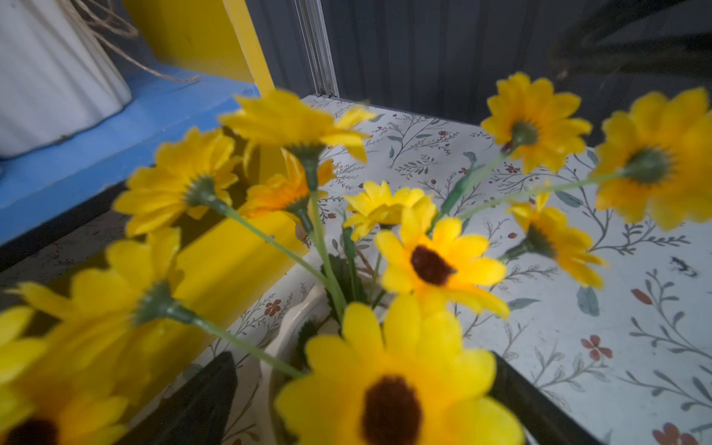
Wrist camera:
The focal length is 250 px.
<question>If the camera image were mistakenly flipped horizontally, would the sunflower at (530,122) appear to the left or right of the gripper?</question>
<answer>left</answer>
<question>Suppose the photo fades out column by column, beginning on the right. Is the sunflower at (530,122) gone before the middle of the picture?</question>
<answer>yes</answer>
